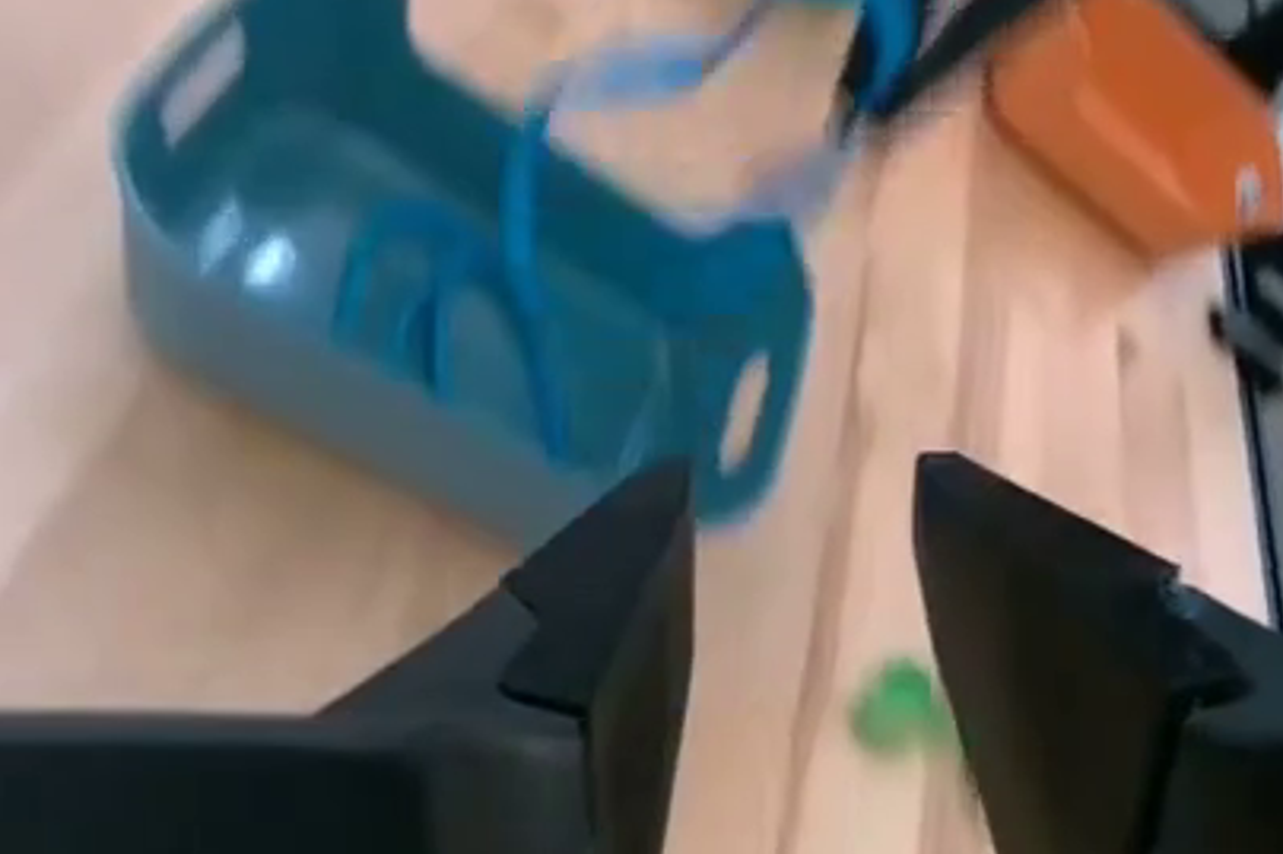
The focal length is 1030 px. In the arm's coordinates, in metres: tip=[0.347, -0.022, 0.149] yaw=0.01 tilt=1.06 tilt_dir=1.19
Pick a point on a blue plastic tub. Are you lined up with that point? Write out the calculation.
Blue plastic tub: pixel (296, 122)
Spot straight below the gripper: (347, 769)
Error right in the image ≈ -0.048 m
Error up in the image ≈ 0.152 m
Image right, in the arm's axes = (cos(yaw), sin(yaw)) = (cos(0.01), sin(0.01)) = (1.000, 0.010)
Image up, in the arm's axes = (-sin(yaw), cos(yaw)) = (-0.010, 1.000)
Move = error right × image right + error up × image up = -0.048 × (1.000, 0.010) + 0.152 × (-0.010, 1.000) = (-0.050, 0.152) m
Goal = tip + move = (0.347, -0.022) + (-0.050, 0.152) = (0.297, 0.130) m
Length of the move = √((-0.050)² + 0.152²) = 0.160 m
Lined up (within 0.02 m)? 0.160 ≥ 0.02, so no
